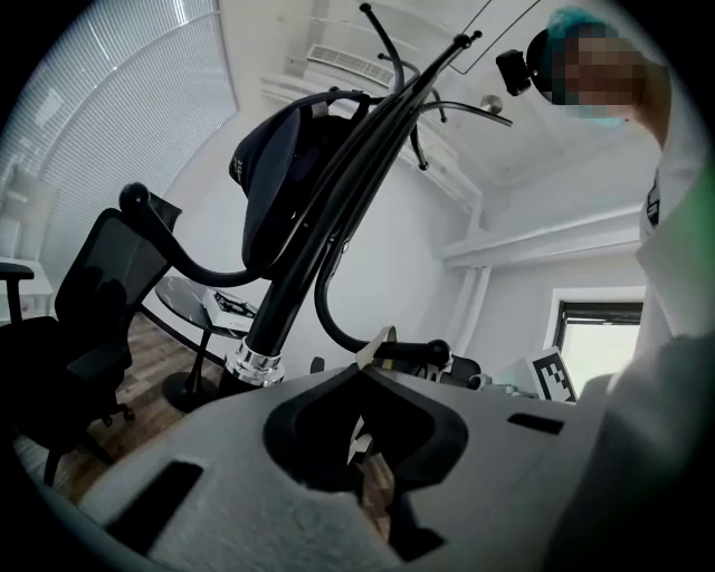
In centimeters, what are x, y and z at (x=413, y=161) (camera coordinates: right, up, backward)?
(60.5, 133.7, -154.9)

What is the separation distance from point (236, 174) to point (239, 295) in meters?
1.561

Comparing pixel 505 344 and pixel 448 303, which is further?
pixel 448 303

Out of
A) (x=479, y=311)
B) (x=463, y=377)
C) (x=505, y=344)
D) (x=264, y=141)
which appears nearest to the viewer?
(x=264, y=141)

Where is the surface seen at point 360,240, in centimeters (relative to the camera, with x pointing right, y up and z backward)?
(2.0, 43.5, -165.6)

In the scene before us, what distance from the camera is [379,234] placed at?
1.714 m

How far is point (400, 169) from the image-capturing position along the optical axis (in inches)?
71.50

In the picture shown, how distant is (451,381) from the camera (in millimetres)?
921

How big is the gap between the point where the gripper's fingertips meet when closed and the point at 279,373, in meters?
0.082

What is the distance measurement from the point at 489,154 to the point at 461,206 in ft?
2.445

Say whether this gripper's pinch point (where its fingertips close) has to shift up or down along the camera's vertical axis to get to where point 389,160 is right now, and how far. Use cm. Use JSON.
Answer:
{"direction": "up", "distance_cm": 18.8}

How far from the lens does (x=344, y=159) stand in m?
0.142

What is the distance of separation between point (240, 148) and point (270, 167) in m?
0.079

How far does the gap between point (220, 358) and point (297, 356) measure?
0.769m

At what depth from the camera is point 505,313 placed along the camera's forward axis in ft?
4.000

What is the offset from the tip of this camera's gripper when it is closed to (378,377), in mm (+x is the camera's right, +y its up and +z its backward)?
(4, -3, 15)

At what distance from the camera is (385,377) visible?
95 millimetres

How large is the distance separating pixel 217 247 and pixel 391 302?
1796mm

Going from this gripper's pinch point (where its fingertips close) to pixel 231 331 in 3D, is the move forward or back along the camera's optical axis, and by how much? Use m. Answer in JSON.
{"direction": "forward", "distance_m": 0.538}

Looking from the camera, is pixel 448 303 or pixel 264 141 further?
pixel 448 303

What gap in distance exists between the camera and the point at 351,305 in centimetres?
162.0

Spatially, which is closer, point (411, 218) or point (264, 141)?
point (264, 141)

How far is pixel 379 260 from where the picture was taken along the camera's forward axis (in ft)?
5.593

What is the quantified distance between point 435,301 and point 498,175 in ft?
5.938

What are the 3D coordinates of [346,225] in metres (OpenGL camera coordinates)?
(-0.010, 0.051, -0.142)

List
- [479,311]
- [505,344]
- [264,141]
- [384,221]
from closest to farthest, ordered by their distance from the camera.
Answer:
[264,141] → [505,344] → [479,311] → [384,221]

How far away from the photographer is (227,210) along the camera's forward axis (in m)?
1.305
